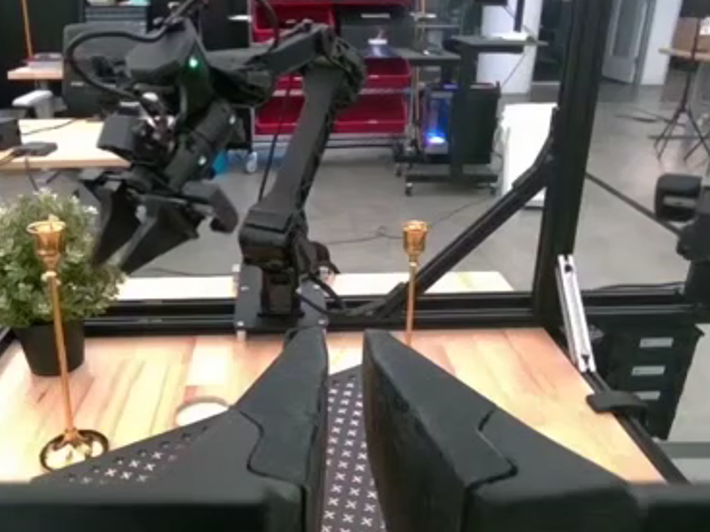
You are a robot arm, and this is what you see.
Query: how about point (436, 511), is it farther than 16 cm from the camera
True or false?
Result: false
